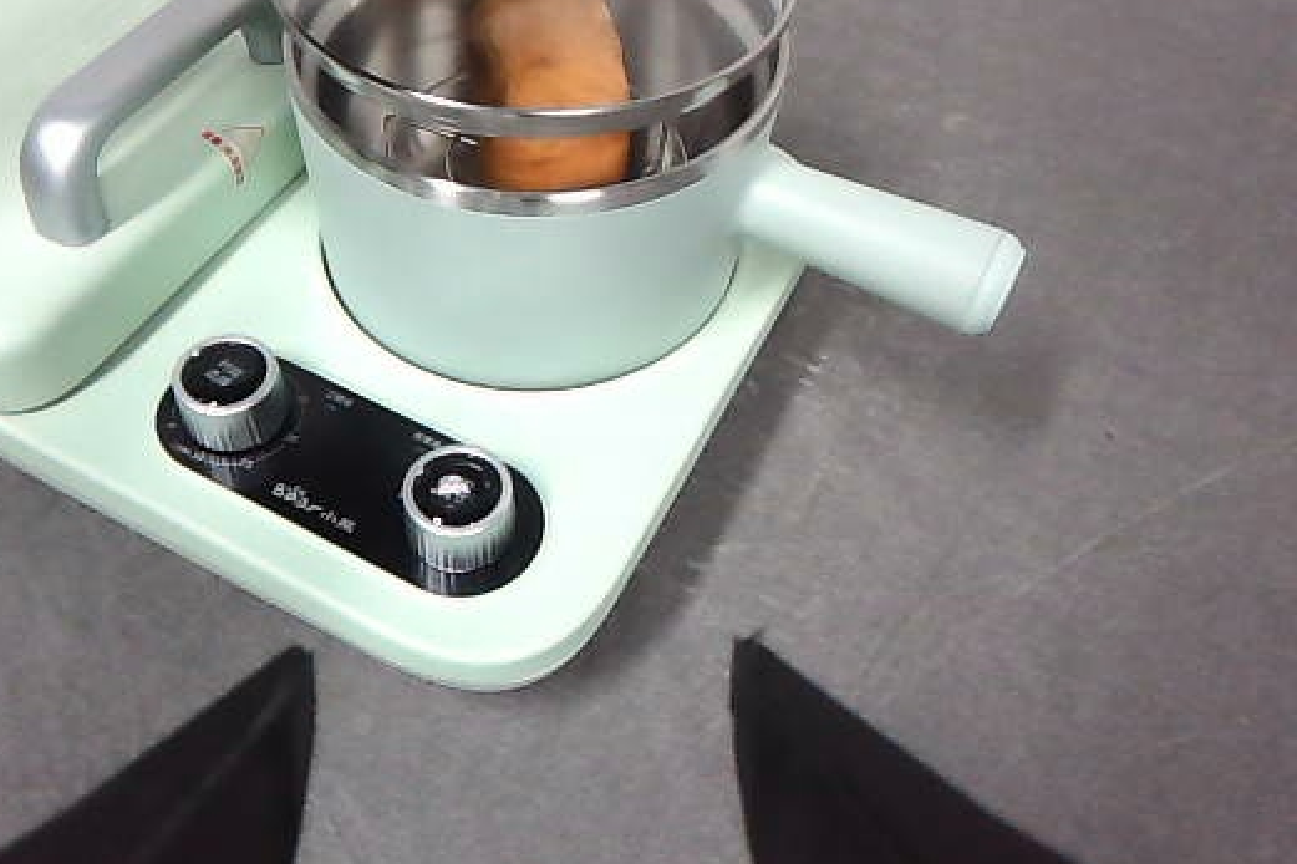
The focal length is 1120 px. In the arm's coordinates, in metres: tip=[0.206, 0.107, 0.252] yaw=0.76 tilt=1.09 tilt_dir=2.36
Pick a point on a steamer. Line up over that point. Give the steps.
Steamer: pixel (526, 242)
Spot straight below the gripper: below the image
Error right in the image ≈ -0.004 m
Error up in the image ≈ 0.189 m
Image right, in the arm's axes = (cos(yaw), sin(yaw)) = (cos(0.76), sin(0.76)) = (0.725, 0.689)
Image up, in the arm's axes = (-sin(yaw), cos(yaw)) = (-0.689, 0.725)
Move = error right × image right + error up × image up = -0.004 × (0.725, 0.689) + 0.189 × (-0.689, 0.725) = (-0.133, 0.134) m
Goal = tip + move = (0.206, 0.107) + (-0.133, 0.134) = (0.073, 0.241) m
Distance to move = √((-0.133)² + 0.134²) = 0.189 m
Lined up before moving (within 0.02 m)? 0.189 ≥ 0.02, so no
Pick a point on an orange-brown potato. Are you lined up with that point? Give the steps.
Orange-brown potato: pixel (546, 75)
Spot straight below the gripper: below the image
Error right in the image ≈ 0.002 m
Error up in the image ≈ 0.246 m
Image right, in the arm's axes = (cos(yaw), sin(yaw)) = (cos(0.76), sin(0.76)) = (0.725, 0.689)
Image up, in the arm's axes = (-sin(yaw), cos(yaw)) = (-0.689, 0.725)
Move = error right × image right + error up × image up = 0.002 × (0.725, 0.689) + 0.246 × (-0.689, 0.725) = (-0.168, 0.180) m
Goal = tip + move = (0.206, 0.107) + (-0.168, 0.180) = (0.038, 0.287) m
Distance to move = √((-0.168)² + 0.180²) = 0.246 m
Lined up (within 0.02 m)? 0.246 ≥ 0.02, so no
